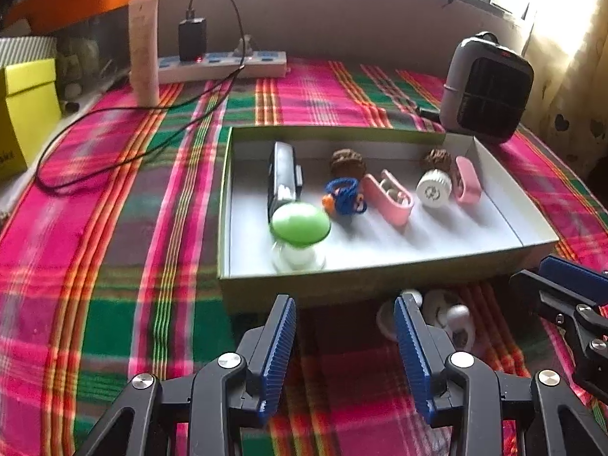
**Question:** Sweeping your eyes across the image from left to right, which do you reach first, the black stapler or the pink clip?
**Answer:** The black stapler

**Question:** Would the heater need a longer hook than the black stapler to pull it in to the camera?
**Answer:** Yes

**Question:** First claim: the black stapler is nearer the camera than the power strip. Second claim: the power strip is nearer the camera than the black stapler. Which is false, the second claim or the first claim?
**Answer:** The second claim

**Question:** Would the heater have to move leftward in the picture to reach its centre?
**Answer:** Yes

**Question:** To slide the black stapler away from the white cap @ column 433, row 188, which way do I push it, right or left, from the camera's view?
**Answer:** Left

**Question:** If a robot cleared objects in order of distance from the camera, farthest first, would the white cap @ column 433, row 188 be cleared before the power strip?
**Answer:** No

